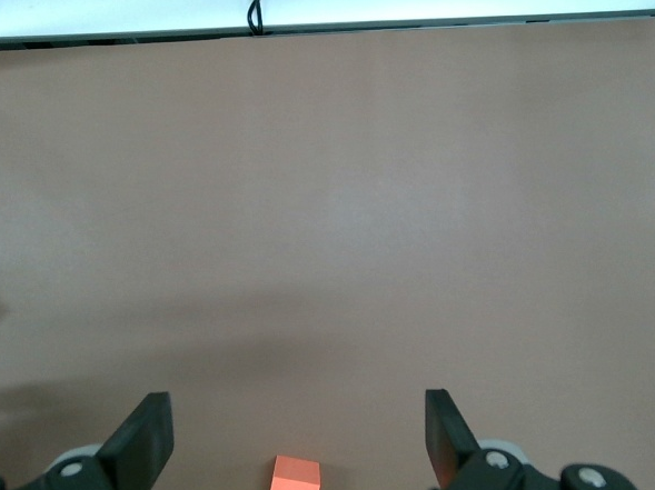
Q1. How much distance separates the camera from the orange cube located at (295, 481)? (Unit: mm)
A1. 564 millimeters

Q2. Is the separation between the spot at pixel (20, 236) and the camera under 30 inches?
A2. yes

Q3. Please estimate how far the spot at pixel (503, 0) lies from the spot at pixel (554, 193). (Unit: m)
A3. 0.292 meters

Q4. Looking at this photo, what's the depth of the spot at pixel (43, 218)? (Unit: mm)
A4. 611 millimeters

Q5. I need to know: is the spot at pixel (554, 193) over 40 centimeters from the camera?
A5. yes

